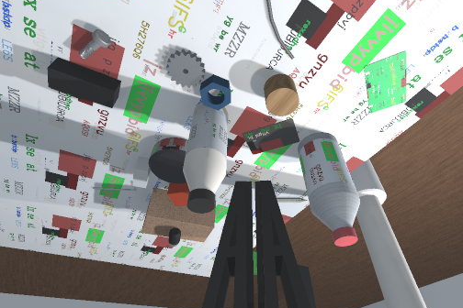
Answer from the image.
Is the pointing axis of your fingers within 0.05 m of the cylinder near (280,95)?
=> no
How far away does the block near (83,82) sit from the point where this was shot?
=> approx. 0.316 m
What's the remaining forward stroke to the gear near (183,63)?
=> approx. 0.258 m
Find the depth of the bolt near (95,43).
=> approx. 0.296 m
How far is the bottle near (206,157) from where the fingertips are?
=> approx. 0.215 m
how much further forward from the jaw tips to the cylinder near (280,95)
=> approx. 0.236 m
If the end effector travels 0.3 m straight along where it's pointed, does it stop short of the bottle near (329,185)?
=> no
